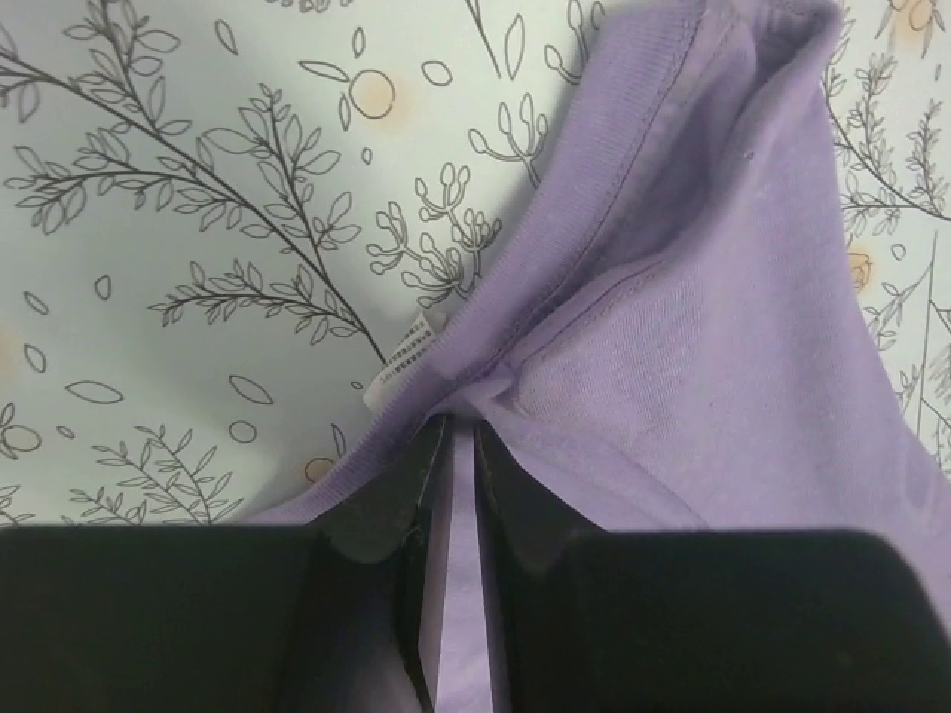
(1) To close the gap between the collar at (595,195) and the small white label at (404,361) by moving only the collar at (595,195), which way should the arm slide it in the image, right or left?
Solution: left
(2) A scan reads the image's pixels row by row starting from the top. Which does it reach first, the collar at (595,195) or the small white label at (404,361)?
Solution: the collar
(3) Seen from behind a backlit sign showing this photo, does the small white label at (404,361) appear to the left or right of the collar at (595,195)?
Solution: right
